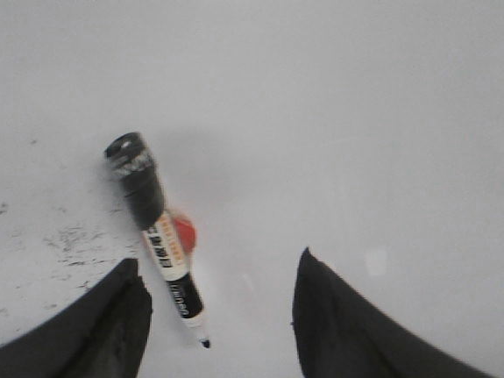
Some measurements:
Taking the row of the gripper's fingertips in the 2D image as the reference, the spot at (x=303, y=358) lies below it.
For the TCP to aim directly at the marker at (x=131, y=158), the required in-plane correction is 1.6 inches to the left and 0.6 inches up.
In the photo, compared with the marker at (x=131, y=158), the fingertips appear lower.
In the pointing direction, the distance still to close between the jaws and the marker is 3.8 inches.
